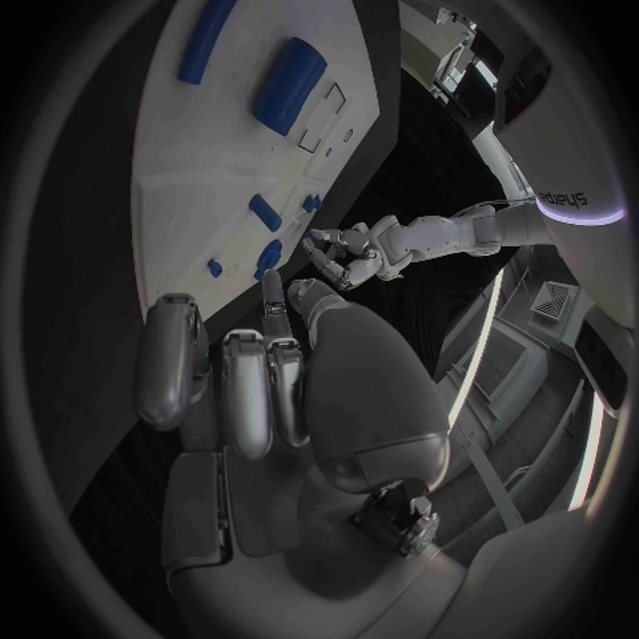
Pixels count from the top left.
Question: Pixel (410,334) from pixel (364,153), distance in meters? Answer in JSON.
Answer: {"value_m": 1.23}

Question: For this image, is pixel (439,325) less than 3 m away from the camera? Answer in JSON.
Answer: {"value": true}

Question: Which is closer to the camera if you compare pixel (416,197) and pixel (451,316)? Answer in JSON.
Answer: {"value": "pixel (416,197)"}

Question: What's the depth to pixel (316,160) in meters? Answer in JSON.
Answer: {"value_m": 0.23}

